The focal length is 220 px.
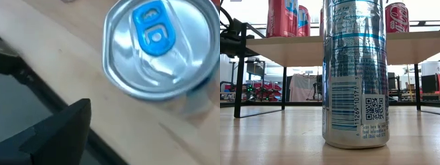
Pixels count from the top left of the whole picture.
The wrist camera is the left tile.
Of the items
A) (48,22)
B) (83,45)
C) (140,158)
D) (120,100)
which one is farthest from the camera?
(48,22)

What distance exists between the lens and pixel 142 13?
9.5cm

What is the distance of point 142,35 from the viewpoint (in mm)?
92

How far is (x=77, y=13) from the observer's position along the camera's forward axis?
0.289 metres

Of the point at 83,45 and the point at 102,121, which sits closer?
the point at 102,121

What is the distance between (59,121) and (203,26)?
6.8cm

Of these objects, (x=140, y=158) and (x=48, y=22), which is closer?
(x=140, y=158)

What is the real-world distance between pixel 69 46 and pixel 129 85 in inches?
8.15

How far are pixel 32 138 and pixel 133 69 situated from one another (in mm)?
46

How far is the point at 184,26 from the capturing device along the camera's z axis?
0.088 meters

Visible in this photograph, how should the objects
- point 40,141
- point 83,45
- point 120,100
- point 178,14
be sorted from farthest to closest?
point 83,45 > point 120,100 > point 178,14 > point 40,141

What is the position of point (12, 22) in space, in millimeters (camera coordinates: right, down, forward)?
(-143, -90, 342)

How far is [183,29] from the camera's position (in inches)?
3.46

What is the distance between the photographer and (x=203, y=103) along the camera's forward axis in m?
0.195

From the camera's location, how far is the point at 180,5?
0.091 metres

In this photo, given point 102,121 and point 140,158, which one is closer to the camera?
point 140,158

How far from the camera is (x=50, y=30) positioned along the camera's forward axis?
0.305 meters

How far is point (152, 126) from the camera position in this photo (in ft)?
0.704

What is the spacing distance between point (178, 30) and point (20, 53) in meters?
0.280

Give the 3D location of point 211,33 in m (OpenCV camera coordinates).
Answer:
(0.042, -0.020, 0.084)

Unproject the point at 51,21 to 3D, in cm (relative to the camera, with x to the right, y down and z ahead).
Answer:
(-7.8, -8.3, 30.7)

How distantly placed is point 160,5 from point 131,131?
0.513 feet

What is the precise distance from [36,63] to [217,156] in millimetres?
244
